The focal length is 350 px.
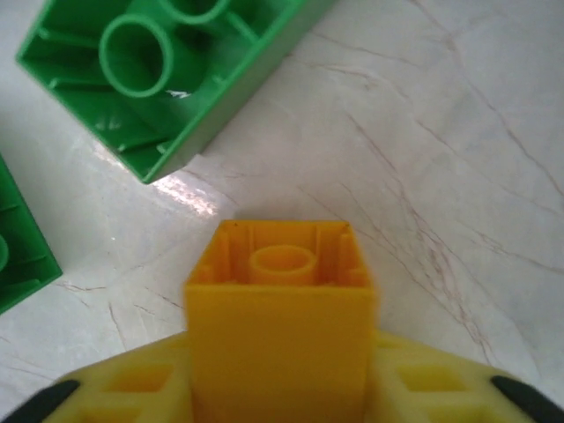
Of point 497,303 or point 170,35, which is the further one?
point 497,303

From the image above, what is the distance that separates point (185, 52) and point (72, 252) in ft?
0.226

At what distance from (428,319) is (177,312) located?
0.070 metres

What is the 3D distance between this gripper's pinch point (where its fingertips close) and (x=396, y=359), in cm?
3.2

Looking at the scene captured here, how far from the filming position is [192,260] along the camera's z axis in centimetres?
9.5

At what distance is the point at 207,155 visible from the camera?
0.085 m

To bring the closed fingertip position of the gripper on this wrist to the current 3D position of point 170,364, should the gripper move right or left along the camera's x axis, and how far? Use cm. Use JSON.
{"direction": "left", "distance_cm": 2.3}

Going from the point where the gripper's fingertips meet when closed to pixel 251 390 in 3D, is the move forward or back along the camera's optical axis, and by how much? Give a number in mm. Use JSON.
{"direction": "back", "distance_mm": 29}

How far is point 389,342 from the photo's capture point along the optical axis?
79 mm

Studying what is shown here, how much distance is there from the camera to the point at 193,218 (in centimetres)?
9.1

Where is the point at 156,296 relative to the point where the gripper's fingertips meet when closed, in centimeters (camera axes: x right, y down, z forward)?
(-3.7, -1.1, 0.8)

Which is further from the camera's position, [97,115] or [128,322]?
[128,322]

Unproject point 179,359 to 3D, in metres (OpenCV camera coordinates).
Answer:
(-0.020, 0.030, 0.071)

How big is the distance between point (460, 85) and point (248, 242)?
5.7cm

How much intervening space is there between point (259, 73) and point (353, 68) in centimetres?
2.1

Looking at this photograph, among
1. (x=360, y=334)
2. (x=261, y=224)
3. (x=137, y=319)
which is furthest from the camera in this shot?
(x=137, y=319)

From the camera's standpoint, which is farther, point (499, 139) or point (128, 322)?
point (128, 322)

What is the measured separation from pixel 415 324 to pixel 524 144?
0.050 m

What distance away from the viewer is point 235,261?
0.274 ft

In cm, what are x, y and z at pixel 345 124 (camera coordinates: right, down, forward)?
(1.5, -2.0, 7.7)

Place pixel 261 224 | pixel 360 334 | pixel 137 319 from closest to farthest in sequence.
pixel 360 334 < pixel 261 224 < pixel 137 319

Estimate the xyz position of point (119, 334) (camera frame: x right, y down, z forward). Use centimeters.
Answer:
(-5.0, 3.8, 10.7)

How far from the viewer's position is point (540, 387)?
0.091 meters

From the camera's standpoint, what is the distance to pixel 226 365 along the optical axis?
63mm

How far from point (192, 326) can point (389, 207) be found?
51 millimetres

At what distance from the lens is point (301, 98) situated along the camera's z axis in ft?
0.253

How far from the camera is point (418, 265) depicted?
8.5cm
